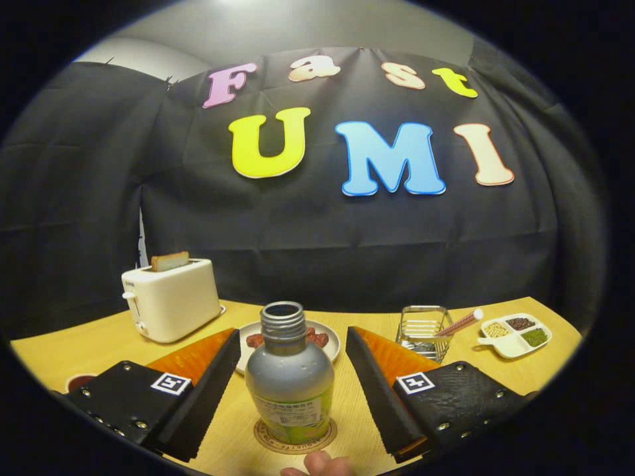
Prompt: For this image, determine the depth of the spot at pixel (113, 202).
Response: approximately 0.611 metres

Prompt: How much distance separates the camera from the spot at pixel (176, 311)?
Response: approximately 0.331 metres

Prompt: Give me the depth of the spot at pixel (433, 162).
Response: approximately 0.565 metres

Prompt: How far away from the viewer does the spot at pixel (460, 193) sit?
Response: approximately 0.552 metres

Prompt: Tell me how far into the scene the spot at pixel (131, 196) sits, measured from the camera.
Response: approximately 0.713 metres

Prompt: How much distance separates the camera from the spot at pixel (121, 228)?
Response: approximately 0.662 metres

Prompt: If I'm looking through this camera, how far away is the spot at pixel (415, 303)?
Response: approximately 0.579 metres

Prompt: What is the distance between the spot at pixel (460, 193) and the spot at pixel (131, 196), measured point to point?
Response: approximately 1.302 metres

